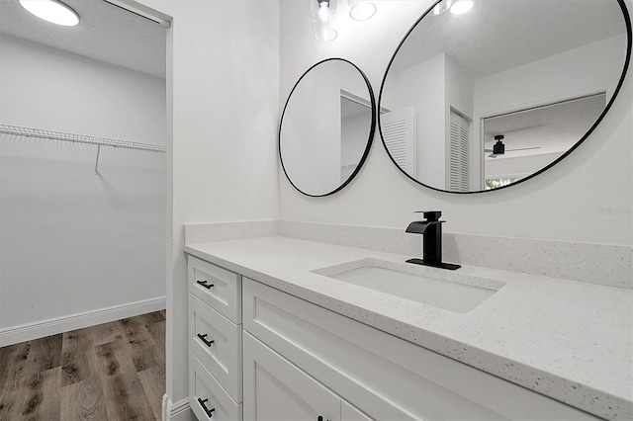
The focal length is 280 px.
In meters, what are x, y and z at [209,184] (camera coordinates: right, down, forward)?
(-0.58, -0.14, 1.53)

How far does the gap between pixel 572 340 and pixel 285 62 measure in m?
1.88

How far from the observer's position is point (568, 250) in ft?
2.70

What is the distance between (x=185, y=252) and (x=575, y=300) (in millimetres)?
1485

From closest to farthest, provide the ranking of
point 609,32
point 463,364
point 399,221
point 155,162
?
point 463,364 < point 609,32 < point 399,221 < point 155,162

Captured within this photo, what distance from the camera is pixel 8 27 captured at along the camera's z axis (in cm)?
207

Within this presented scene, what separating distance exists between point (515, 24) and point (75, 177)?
311 centimetres

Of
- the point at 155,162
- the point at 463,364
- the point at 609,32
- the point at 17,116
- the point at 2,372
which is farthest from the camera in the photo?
the point at 155,162

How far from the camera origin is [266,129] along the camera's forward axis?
1.78 metres

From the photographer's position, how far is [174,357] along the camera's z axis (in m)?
1.40

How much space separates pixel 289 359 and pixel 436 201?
2.56ft

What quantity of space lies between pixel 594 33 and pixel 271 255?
125cm

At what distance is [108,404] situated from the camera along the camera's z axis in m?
1.51

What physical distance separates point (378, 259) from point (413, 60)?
2.73 feet

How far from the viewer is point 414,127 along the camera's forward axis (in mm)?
1176

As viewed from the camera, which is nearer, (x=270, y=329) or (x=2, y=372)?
(x=270, y=329)

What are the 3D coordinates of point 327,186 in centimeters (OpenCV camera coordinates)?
(6, -13, 152)

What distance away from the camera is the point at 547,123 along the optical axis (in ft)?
2.86

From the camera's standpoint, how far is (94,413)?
1.44 meters

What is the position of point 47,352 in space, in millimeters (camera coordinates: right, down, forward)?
(-1929, 1019, 2033)

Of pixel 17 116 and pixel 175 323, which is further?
pixel 17 116

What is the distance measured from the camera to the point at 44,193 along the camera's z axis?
2279mm

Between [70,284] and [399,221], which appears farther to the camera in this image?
[70,284]
